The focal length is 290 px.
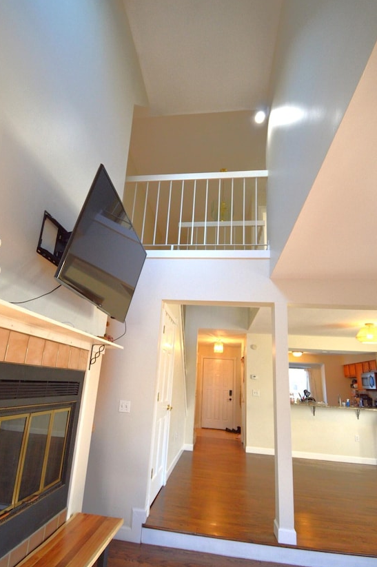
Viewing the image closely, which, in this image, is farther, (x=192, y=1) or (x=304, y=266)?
(x=192, y=1)

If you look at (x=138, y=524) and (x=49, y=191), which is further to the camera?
(x=138, y=524)

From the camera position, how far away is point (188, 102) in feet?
12.8

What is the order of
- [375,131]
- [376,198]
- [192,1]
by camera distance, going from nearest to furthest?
[375,131] → [376,198] → [192,1]

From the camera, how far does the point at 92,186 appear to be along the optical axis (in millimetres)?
1545

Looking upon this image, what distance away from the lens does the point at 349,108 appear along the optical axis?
1.07m

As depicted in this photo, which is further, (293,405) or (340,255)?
(293,405)

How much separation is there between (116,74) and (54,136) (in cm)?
144

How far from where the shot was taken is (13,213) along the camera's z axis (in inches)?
52.4

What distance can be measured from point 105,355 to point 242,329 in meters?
3.42

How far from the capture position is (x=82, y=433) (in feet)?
6.30

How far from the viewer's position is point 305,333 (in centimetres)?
555

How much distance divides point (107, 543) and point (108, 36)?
3.70m

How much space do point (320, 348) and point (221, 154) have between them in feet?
13.5

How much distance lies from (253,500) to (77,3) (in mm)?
4568

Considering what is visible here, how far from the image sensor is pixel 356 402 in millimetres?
6166

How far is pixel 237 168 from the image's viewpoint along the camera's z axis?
5.39 meters

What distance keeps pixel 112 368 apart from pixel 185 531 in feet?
4.86

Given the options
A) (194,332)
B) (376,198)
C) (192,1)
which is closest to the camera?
(376,198)

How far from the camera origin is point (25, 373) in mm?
1332

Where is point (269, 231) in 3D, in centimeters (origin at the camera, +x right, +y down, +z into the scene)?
(84, -53, 307)

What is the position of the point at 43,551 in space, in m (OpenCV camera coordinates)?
(-0.73, 1.35, 1.32)

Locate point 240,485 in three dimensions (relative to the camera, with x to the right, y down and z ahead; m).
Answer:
(0.65, 2.53, 3.43)
